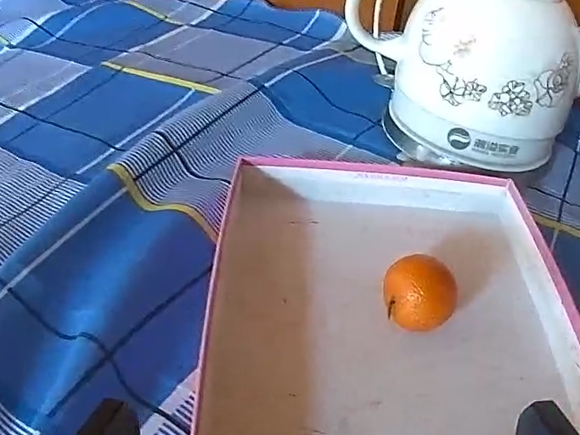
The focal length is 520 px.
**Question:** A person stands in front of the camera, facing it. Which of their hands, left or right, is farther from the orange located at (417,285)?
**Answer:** Right.

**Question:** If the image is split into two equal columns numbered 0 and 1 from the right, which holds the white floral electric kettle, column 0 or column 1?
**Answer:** Column 0.

